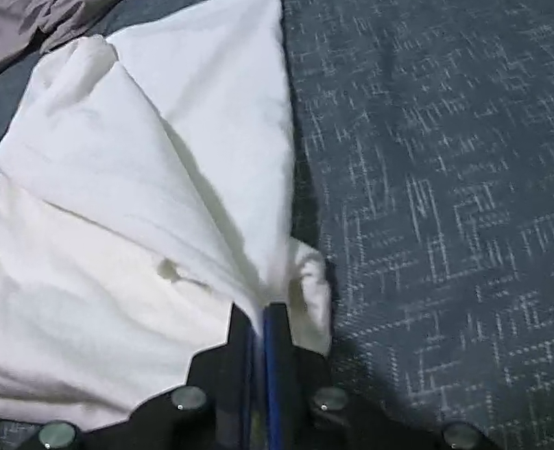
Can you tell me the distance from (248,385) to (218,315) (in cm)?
5.6

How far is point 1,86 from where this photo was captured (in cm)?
46.8

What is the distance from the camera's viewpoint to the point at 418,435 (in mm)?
73

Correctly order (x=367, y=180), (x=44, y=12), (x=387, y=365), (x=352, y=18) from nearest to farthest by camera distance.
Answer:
(x=387, y=365) < (x=367, y=180) < (x=352, y=18) < (x=44, y=12)

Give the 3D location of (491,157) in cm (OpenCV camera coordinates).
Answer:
(9.1, -2.7, 16.1)

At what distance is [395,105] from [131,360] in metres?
0.168

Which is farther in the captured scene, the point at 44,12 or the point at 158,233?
the point at 44,12

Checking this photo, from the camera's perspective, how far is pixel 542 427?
0.098 m

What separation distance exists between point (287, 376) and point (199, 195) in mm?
103

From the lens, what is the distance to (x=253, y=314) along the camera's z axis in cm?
12.8

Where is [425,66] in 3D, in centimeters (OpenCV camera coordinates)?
(8.1, -8.4, 20.9)

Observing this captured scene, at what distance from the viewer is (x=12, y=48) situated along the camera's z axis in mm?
500

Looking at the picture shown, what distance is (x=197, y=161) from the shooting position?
21.4cm

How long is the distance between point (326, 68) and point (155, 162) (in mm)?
117

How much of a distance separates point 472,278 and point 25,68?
0.565 metres

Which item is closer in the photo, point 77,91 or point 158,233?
point 158,233

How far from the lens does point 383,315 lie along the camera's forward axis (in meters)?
0.143

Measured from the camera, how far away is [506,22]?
20.1 cm

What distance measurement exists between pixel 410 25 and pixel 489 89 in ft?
0.260

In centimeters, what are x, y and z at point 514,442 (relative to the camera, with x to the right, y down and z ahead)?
(7.0, 6.4, 9.9)

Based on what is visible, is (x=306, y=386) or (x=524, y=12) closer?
(x=306, y=386)

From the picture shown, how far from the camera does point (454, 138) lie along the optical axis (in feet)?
0.576

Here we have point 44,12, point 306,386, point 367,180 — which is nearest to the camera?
point 306,386
